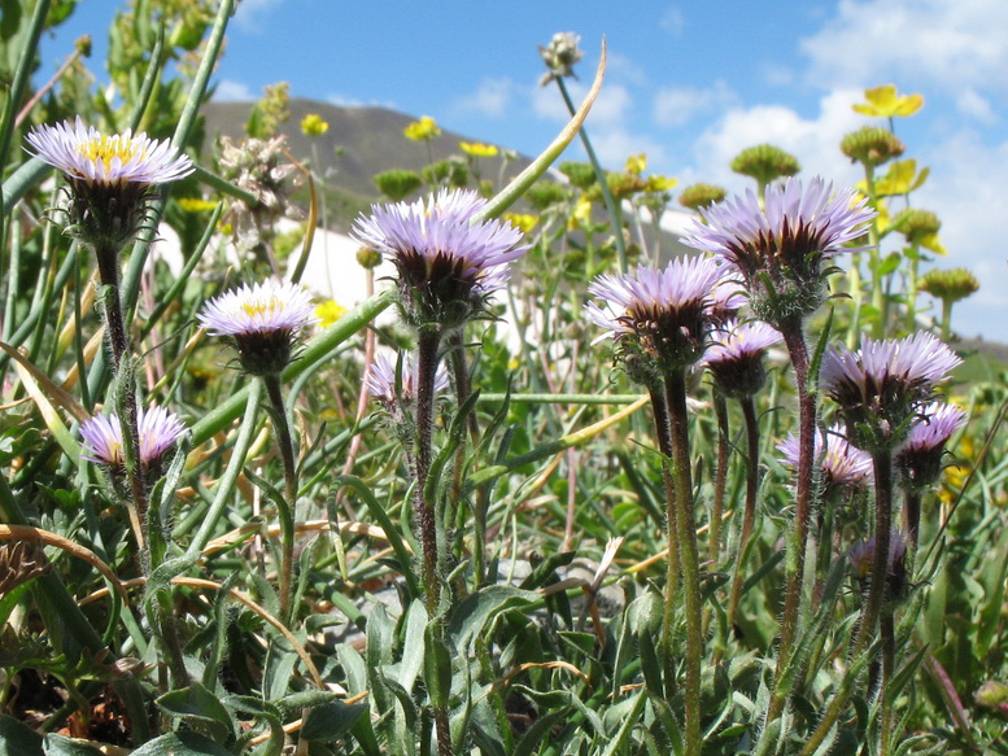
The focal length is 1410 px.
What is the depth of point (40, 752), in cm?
27.5
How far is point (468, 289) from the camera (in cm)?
25.9
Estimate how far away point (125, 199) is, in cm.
25.9
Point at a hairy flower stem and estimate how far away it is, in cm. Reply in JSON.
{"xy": [683, 567], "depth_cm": 25.6}
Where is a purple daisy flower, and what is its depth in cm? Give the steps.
Position in the image: (784, 241)
Edge pixels: (725, 262), (871, 209)
Span in the image = sqrt((871 - 725)^2 + (262 - 209)^2) = 155 px
True span ≈ 2.6 cm
Depth = focal length * true span / span in the image = 1410 * 2.6 / 155 = 23.7 cm
